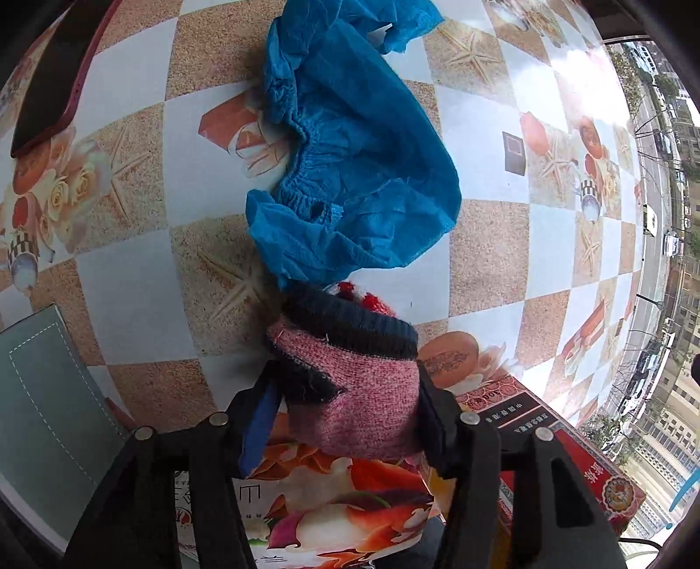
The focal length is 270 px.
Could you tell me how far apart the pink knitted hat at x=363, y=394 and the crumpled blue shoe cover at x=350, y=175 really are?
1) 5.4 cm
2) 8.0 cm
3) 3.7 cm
2
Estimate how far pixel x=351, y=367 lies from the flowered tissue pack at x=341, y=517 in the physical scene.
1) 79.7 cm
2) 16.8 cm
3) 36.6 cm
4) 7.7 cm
4
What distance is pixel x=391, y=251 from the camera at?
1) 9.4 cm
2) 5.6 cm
1
